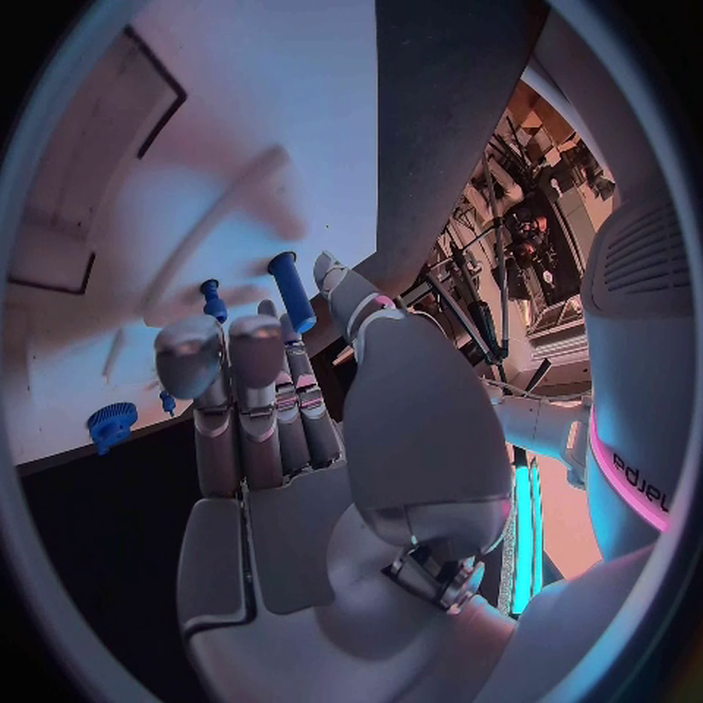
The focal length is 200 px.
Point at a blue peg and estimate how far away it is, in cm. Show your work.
Position in the image: (293, 290)
Edges: (279, 255), (304, 331)
Size in the image = √((304 - 279)² + (331 - 255)²) = 80 px
Actual size ≈ 4.6 cm
Depth = focal length × actual size / size in the image = 200 × 4.6 / 80 = 11.5 cm
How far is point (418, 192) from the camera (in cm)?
16.5
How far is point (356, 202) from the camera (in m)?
0.13
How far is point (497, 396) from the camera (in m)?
0.37
